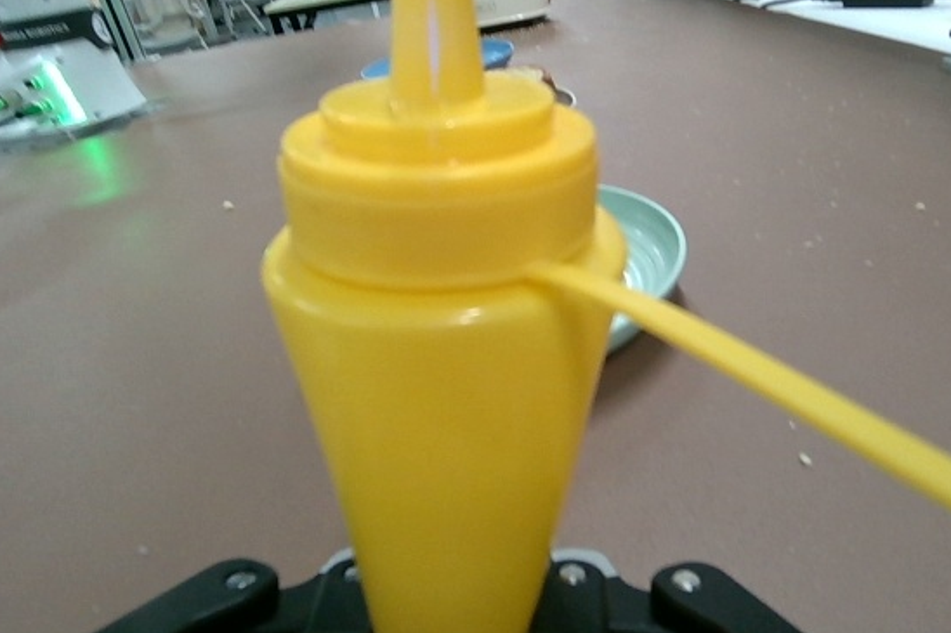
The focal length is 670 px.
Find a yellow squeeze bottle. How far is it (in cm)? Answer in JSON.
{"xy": [439, 177], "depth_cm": 5.9}
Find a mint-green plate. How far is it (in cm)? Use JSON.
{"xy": [651, 229], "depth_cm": 37.0}
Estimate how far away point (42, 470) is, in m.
0.292
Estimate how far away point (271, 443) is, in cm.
28.7
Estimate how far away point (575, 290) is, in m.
0.064
